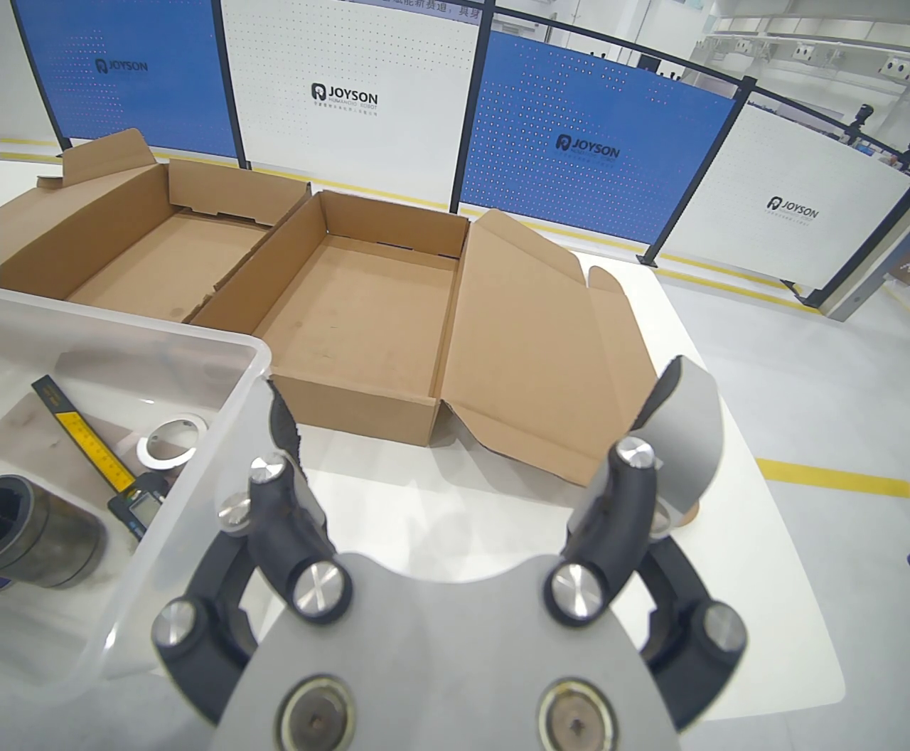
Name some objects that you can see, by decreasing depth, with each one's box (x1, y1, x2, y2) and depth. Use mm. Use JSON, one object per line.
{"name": "white partition panel", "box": [665, 106, 910, 288], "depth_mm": 2006}
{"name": "blue partition panel", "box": [461, 32, 732, 243], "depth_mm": 1980}
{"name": "white partition panel", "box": [222, 0, 477, 208], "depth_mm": 1952}
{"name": "open cardboard box", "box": [0, 129, 311, 321], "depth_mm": 405}
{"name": "open cardboard box", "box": [192, 191, 655, 484], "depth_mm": 405}
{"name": "white ring", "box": [136, 413, 207, 471], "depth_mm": 238}

